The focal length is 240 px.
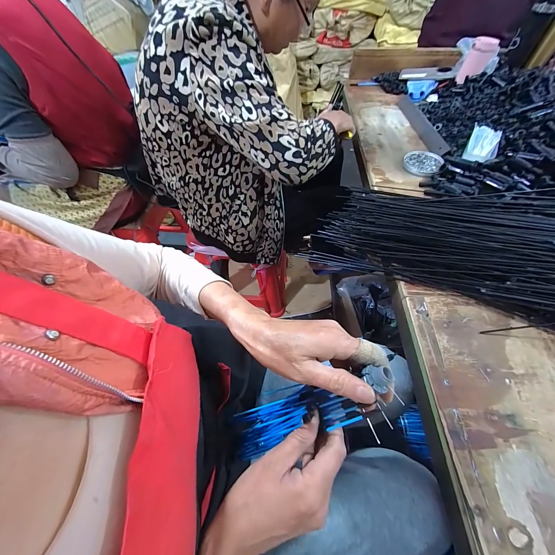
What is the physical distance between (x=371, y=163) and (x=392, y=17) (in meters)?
1.502

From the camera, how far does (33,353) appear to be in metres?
0.138

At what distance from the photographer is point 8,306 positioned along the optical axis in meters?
0.148

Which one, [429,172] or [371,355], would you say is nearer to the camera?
[371,355]

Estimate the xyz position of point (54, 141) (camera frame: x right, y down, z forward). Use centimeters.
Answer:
(-53.8, -32.7, 59.0)

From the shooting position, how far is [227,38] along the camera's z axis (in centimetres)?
41.3

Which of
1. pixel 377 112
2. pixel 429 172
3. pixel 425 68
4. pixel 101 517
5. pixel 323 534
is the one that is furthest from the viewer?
pixel 425 68

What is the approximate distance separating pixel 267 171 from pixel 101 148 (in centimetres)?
50.1

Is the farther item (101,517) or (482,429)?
(482,429)

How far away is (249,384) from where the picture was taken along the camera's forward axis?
0.435 meters

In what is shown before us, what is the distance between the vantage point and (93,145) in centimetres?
64.1

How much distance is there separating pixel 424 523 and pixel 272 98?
0.659m

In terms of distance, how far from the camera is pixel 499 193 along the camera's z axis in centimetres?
49.0

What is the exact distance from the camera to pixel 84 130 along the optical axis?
1.993 ft

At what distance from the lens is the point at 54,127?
57.6 cm

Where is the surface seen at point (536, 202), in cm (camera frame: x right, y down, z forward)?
(48.8, -14.2, 46.2)

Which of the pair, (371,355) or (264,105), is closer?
(371,355)

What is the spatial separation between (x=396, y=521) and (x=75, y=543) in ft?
1.111

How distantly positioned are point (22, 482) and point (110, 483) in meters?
0.051

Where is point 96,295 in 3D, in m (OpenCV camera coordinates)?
(-0.149, 0.015, 0.202)

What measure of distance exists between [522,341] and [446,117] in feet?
2.081

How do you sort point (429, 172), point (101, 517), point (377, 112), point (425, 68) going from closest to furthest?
point (101, 517)
point (429, 172)
point (377, 112)
point (425, 68)

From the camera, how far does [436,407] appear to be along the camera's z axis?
12.32 inches
